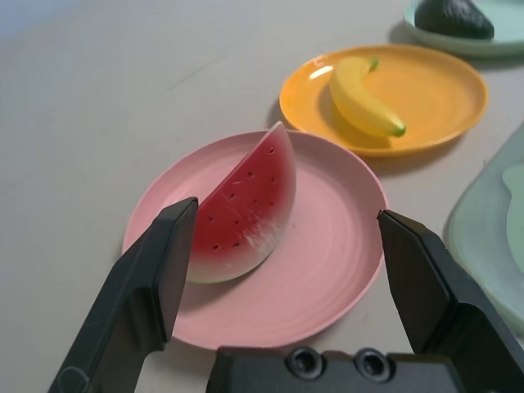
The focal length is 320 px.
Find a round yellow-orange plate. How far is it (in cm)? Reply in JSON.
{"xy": [435, 92], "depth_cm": 30.5}
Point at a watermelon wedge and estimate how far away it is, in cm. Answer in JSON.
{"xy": [242, 219], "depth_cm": 19.8}
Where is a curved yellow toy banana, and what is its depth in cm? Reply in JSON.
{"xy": [361, 108], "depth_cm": 29.1}
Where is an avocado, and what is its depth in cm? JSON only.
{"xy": [453, 18], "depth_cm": 36.1}
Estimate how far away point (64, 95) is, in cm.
46.7
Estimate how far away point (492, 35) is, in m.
0.348
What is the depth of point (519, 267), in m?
0.193
